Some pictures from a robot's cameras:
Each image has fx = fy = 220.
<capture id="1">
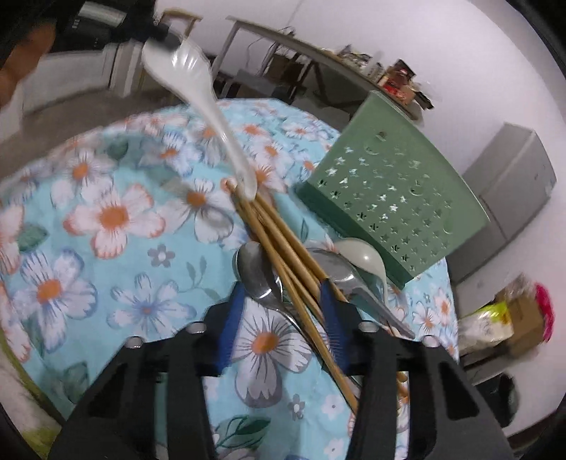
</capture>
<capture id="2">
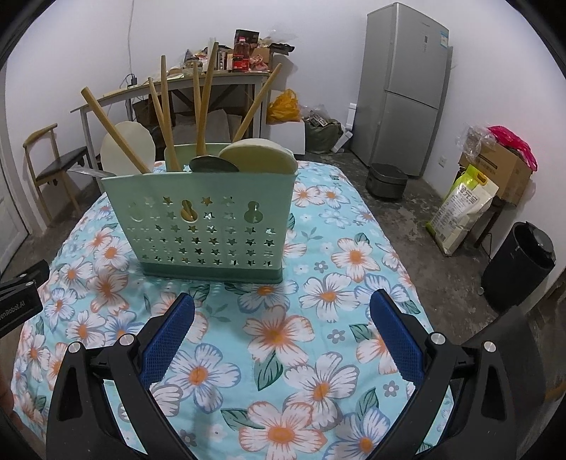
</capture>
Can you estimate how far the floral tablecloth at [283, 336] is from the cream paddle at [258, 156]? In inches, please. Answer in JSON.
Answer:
{"estimate_in": 6.5}
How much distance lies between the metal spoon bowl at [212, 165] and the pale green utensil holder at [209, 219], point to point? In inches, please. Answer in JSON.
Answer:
{"estimate_in": 2.2}
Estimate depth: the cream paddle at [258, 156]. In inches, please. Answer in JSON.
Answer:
{"estimate_in": 5.6}
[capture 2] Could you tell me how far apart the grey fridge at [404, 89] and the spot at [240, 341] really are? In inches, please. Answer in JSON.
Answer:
{"estimate_in": 77.6}
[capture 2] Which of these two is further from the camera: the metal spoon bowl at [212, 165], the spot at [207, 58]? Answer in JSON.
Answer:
{"estimate": "spot at [207, 58]"}
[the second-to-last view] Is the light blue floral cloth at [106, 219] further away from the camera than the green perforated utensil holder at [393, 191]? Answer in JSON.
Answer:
{"estimate": false}
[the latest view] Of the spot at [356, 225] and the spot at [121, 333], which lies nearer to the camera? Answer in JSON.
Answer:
{"estimate": "spot at [121, 333]"}
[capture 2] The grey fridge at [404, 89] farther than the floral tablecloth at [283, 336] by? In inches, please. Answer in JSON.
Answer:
{"estimate_in": 41.9}
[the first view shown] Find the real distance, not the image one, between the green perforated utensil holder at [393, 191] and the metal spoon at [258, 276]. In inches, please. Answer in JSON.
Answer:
{"estimate_in": 6.3}
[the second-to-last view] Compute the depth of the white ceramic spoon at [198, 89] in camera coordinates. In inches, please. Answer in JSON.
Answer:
{"estimate_in": 5.3}
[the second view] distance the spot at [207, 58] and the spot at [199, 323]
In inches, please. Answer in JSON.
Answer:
{"estimate_in": 59.9}
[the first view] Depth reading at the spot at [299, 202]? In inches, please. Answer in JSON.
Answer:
{"estimate_in": 10.3}
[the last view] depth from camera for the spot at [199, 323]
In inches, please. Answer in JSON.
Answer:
{"estimate_in": 7.7}
